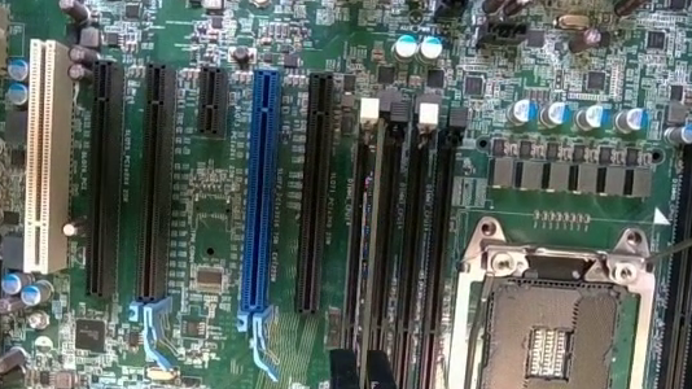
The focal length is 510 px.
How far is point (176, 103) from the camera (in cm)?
19.8
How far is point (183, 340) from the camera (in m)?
0.205
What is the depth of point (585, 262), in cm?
19.5
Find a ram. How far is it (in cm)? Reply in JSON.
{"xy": [368, 319], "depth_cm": 19.3}
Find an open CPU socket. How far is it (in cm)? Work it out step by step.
Position in the image: (551, 352)
Opposite edges: (455, 305), (648, 341)
Size in the image = sqrt((648 - 455)^2 + (341 - 305)^2) = 196 px
Physical size ≈ 7.7 cm
Depth = focal length * physical size / size in the image = 510 * 7.7 / 196 = 20.0 cm
